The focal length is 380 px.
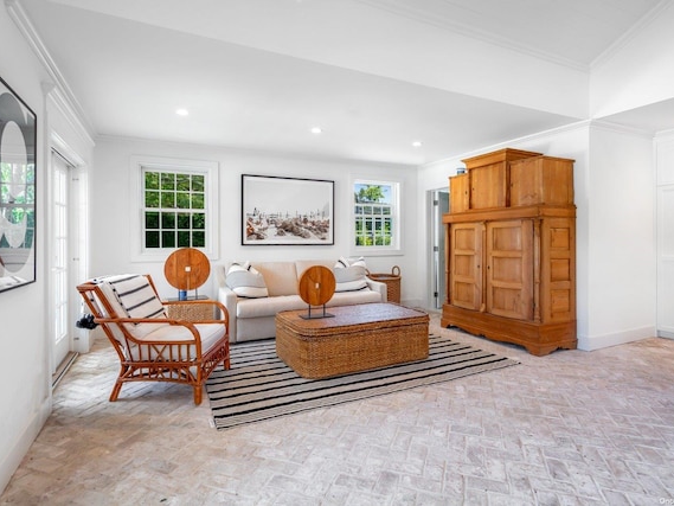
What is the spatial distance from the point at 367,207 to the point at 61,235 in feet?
14.1

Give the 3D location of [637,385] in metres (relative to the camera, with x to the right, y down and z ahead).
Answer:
(2.48, 1.09, 3.18)

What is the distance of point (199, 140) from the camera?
491 centimetres

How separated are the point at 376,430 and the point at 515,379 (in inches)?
62.0

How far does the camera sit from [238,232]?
540 cm

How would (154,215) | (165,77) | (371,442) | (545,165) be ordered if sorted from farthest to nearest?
(154,215), (545,165), (165,77), (371,442)

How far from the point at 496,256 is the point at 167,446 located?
379 cm

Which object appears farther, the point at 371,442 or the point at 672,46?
the point at 672,46

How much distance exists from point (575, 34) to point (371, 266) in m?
3.97

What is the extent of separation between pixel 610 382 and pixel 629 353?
3.69 feet

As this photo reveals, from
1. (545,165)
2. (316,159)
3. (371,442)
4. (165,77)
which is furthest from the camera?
(316,159)

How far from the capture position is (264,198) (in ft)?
18.2

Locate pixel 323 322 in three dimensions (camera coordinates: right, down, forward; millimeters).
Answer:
(-118, 623, 3385)

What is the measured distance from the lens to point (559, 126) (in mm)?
4374

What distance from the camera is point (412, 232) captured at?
6.75 meters

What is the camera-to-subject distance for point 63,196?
388 centimetres

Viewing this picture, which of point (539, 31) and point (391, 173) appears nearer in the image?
point (539, 31)

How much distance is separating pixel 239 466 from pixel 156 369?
1.23m

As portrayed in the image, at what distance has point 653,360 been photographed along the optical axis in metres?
3.83

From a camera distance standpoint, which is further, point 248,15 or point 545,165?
point 545,165

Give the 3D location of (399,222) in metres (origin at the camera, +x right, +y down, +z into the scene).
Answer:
(1.09, -0.54, 6.65)

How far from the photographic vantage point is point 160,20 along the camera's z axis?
2344 mm

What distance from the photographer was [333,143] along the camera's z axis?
16.7 ft
